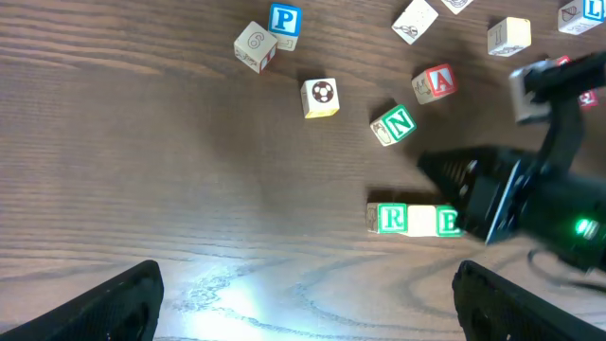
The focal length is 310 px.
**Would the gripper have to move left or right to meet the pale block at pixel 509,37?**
Right!

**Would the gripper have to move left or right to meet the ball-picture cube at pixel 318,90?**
Right!

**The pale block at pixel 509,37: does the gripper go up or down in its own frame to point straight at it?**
It's up.

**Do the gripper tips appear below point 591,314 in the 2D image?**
Nope.

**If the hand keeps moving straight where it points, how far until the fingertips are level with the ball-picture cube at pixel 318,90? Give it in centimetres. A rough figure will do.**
It's 23 centimetres.

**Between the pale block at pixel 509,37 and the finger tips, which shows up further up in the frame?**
In the frame, the pale block at pixel 509,37 appears further up.

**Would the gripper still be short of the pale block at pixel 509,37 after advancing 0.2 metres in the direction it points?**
yep

